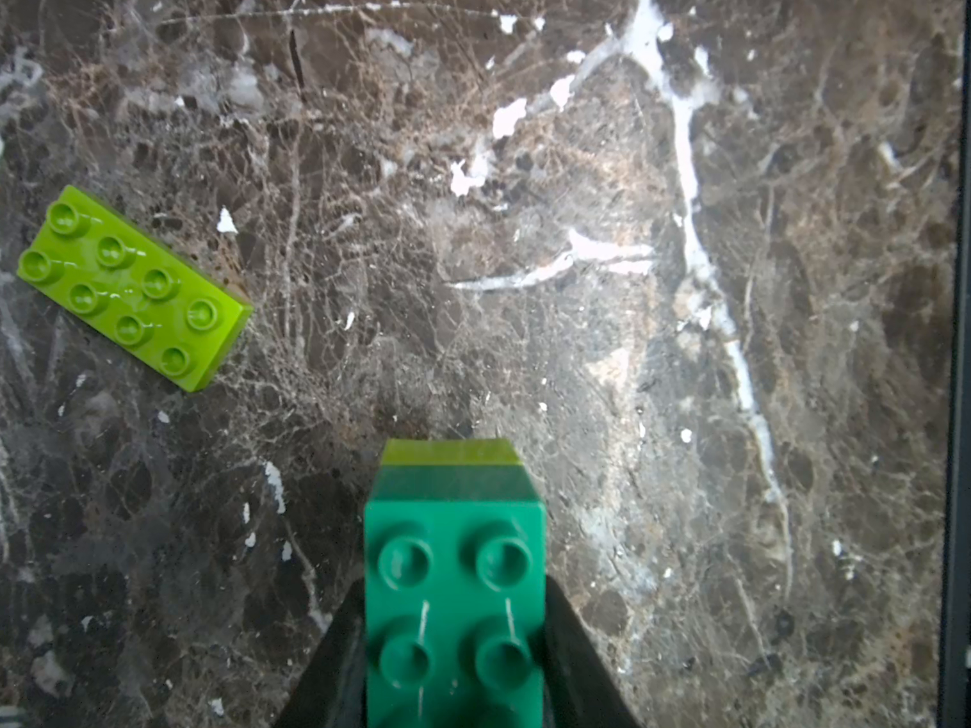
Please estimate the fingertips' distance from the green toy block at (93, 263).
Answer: 13.9 centimeters
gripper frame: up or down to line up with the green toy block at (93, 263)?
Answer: up
